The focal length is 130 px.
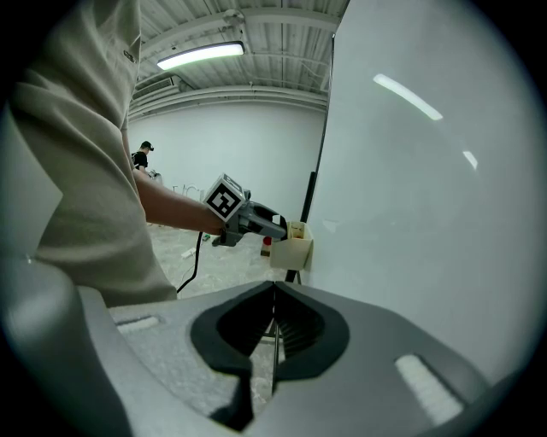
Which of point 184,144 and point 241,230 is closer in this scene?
point 241,230

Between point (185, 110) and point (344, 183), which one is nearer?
point (344, 183)

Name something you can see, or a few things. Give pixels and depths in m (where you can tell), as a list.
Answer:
- box (292, 249): 0.319 m
- person (144, 154)

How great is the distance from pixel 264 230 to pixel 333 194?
0.535 feet

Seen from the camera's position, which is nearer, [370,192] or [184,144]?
[370,192]

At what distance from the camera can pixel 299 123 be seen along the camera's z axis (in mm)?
2063

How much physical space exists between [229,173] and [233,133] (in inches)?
31.16

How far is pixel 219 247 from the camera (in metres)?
1.827

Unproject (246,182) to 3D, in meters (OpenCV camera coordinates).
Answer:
(-0.557, -0.702, 2.453)

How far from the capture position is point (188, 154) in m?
2.270

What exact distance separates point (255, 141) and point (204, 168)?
1187 mm

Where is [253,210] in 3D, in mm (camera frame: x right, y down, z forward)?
(-52, -18, 311)

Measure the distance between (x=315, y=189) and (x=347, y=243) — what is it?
230 millimetres

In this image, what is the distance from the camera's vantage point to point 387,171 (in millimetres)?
102

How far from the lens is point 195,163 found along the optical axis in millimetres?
2335

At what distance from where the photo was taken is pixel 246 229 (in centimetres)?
28.1

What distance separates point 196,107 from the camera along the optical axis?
1.950m

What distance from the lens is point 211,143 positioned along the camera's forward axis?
2.209m
